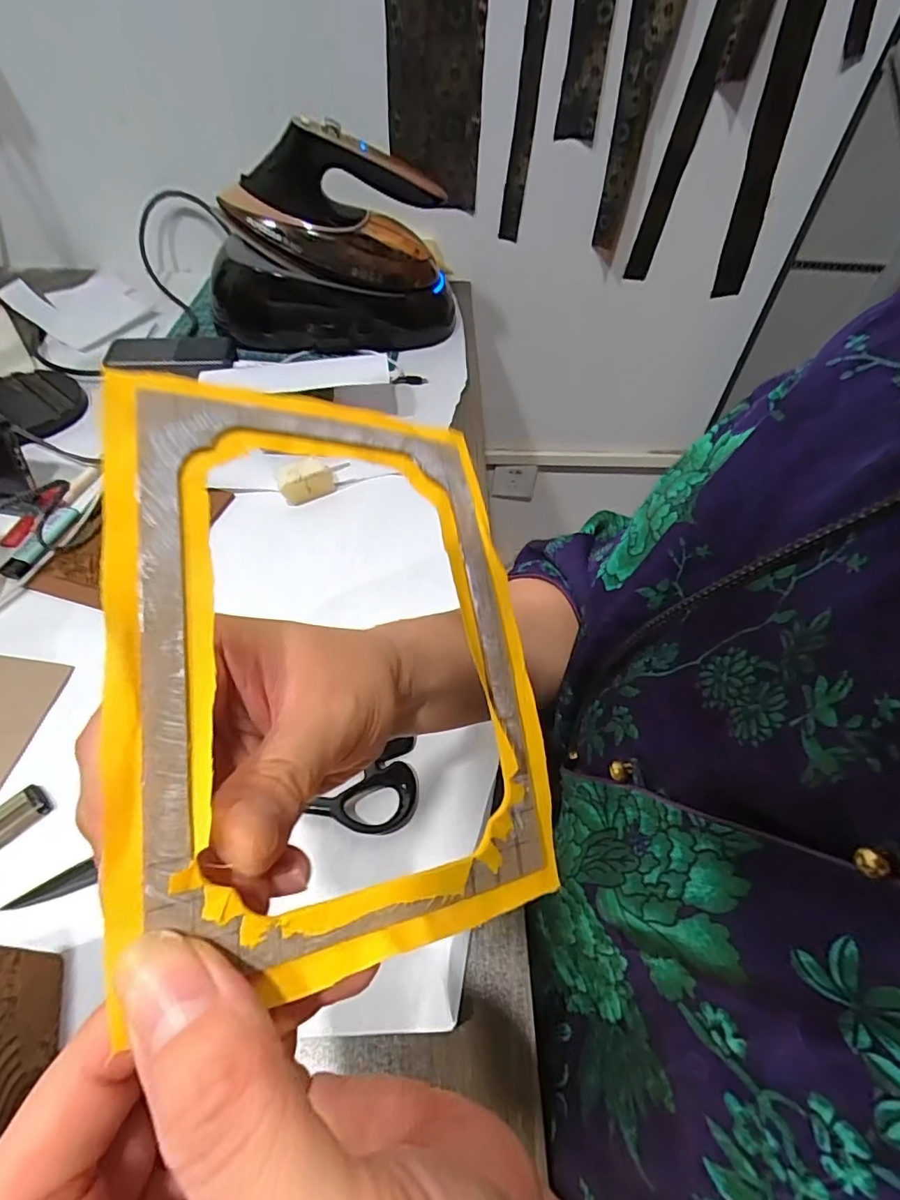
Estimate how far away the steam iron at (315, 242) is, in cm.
63.6
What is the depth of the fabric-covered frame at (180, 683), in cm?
14.2
